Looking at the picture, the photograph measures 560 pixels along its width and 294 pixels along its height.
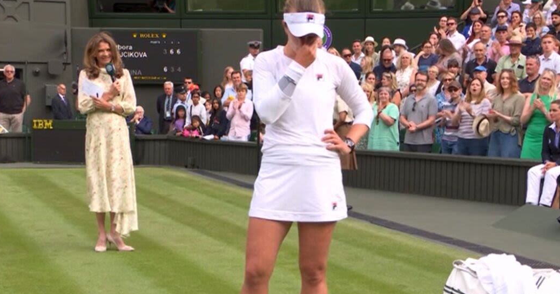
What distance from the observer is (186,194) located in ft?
50.0

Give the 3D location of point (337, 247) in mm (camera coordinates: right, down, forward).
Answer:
(548, 959, 10614)

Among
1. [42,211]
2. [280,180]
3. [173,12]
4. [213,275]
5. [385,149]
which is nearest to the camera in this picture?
[280,180]

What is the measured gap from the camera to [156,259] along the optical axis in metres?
9.47

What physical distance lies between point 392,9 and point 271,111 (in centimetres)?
2164

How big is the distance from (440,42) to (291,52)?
14056 mm

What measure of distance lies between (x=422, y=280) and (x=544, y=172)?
179 inches

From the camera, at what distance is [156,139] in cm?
2149

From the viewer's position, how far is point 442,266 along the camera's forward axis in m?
9.53

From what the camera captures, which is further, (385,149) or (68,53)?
(68,53)

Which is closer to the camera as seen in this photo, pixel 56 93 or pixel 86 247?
pixel 86 247

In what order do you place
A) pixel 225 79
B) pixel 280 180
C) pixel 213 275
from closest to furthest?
pixel 280 180
pixel 213 275
pixel 225 79

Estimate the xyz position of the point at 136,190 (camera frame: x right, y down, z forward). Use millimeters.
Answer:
(-2015, 612, 15620)

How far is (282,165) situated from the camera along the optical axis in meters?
5.54

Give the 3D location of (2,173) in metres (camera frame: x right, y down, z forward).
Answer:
(-4.50, 0.42, 17.99)

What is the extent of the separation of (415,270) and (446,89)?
7.37 metres

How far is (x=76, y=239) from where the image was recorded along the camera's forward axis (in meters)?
10.7

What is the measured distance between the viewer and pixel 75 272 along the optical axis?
8.80m

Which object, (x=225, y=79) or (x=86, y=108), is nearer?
(x=86, y=108)

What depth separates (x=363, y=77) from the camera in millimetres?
19409

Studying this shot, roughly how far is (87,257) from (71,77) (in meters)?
16.9

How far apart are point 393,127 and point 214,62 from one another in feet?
32.3

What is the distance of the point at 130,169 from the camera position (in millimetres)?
9748
